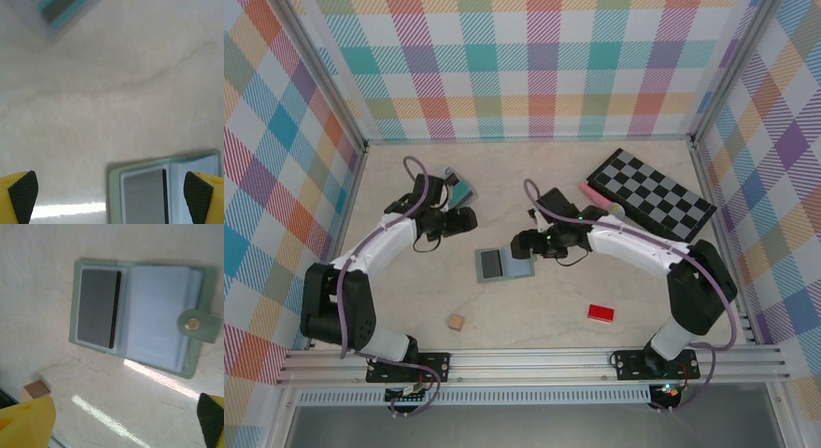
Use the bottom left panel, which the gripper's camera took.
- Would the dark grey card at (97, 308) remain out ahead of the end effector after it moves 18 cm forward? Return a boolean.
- False
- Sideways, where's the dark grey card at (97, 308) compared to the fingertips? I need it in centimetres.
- 3.2 cm to the left
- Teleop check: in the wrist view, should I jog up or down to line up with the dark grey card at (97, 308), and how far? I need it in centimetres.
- 0.9 cm up
